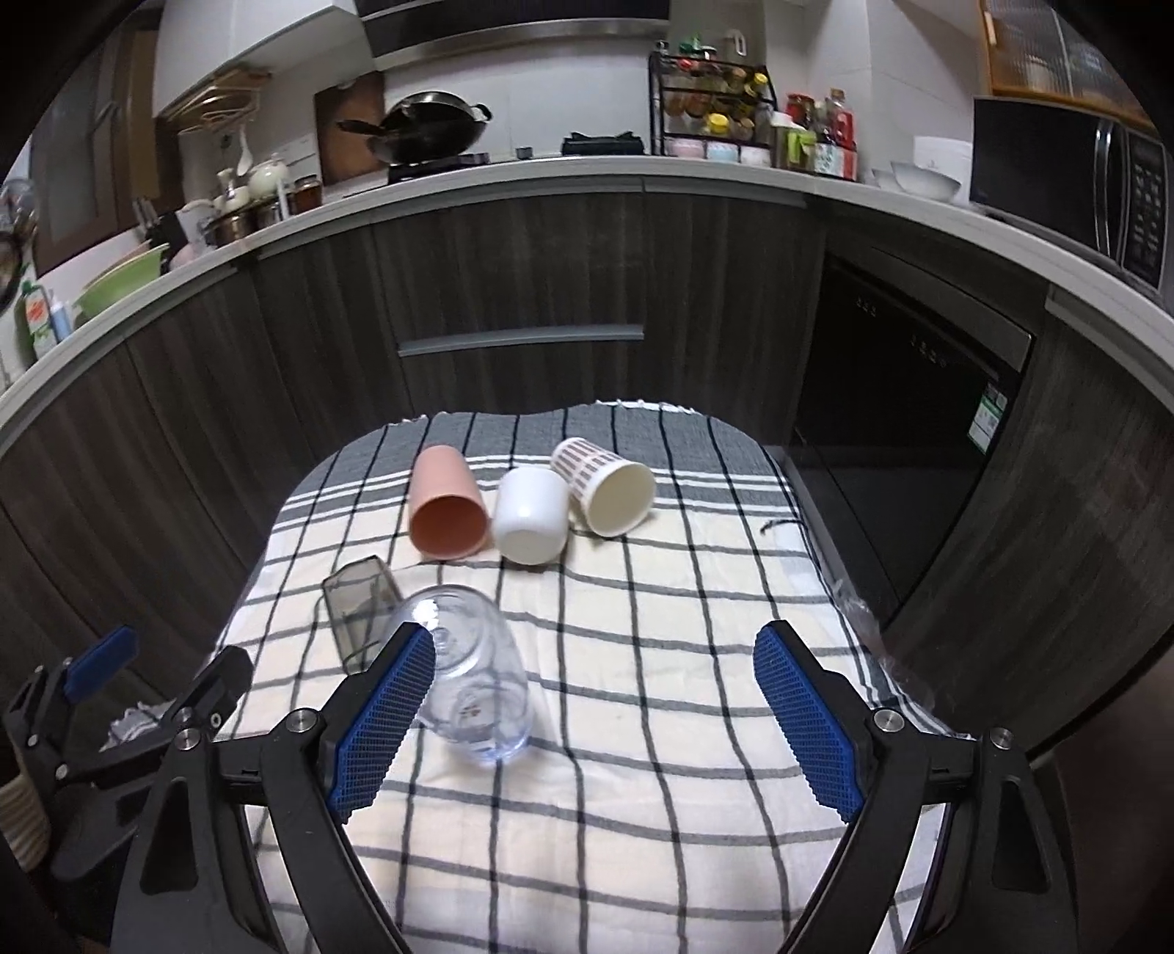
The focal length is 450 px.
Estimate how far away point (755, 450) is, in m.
0.514
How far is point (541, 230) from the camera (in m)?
0.818
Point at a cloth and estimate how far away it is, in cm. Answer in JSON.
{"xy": [658, 816], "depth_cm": 23.2}
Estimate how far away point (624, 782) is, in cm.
25.1
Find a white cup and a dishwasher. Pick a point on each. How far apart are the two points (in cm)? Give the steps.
White cup: pixel (532, 514), depth: about 36.6 cm
Dishwasher: pixel (915, 369), depth: about 56.5 cm
Gap in the image plane: about 60.6 cm
Depth gap = 56.5 - 36.6 = 19.9 cm
Straight-line distance = sqrt(gap in the image plane^2 + depth gap^2) = sqrt(60.6^2 + 19.9^2) = 63.8 cm
